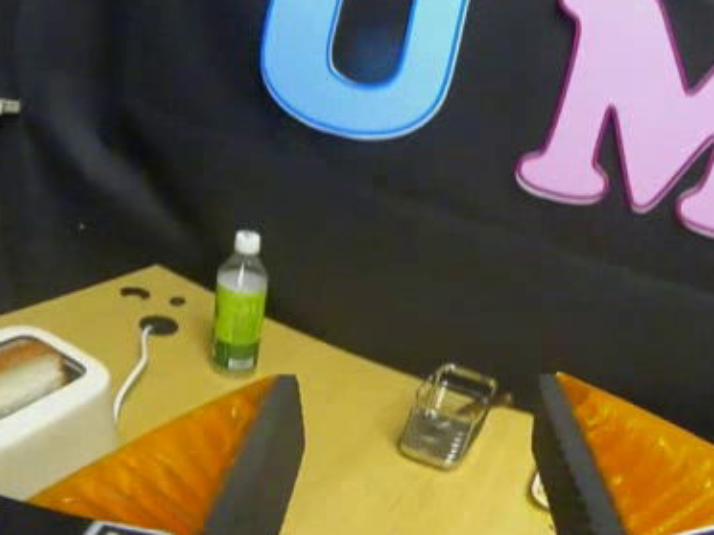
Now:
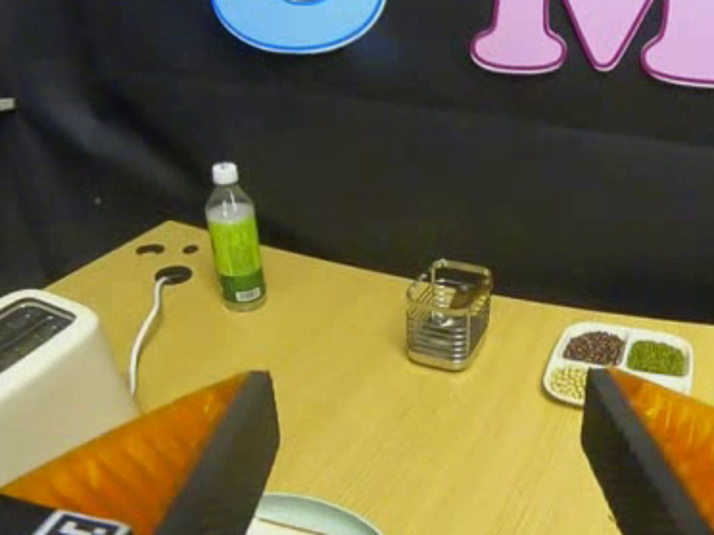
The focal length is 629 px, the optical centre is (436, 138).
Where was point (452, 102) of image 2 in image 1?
[482, 214]
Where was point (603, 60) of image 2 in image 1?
[641, 202]
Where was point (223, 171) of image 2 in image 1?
[246, 240]
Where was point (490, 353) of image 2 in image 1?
[479, 456]
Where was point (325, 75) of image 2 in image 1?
[360, 162]
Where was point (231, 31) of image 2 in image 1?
[273, 96]
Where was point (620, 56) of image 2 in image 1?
[658, 201]
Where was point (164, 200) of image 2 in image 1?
[157, 244]
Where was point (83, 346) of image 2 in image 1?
[90, 403]
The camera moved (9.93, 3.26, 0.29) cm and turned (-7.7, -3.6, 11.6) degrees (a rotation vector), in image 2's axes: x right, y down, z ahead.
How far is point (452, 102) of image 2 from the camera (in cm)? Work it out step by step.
Same point in image 1: (482, 214)
Lens distortion: too large to triangulate
Depth ≈ 80.9 cm
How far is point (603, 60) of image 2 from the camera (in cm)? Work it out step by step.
Same point in image 1: (641, 202)
Lens distortion: too large to triangulate
Depth ≈ 72.9 cm
